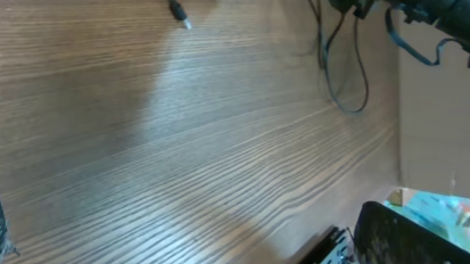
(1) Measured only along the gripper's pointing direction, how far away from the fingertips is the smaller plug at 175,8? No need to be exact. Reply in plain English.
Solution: To be level with the smaller plug at 175,8, the gripper must still advance 0.29 m.
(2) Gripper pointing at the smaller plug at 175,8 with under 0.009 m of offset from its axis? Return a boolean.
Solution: false
